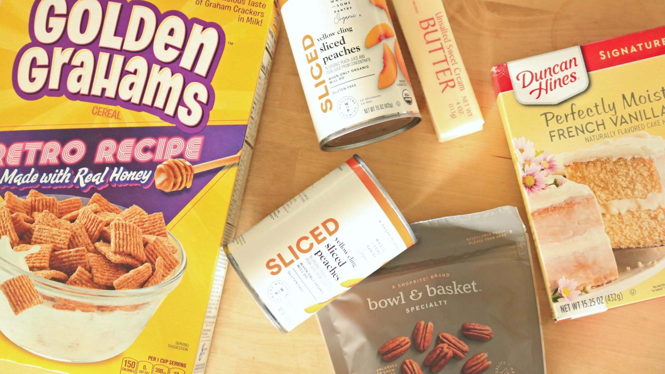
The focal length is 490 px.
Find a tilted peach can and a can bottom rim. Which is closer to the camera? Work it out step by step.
Tilted peach can: pixel (320, 245), depth ≈ 31.0 cm
Can bottom rim: pixel (369, 131), depth ≈ 35.9 cm
Comparison: 31.0 < 35.9
Closer to the camera: tilted peach can
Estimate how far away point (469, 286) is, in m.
0.354
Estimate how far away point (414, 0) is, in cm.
34.9
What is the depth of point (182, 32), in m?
0.335
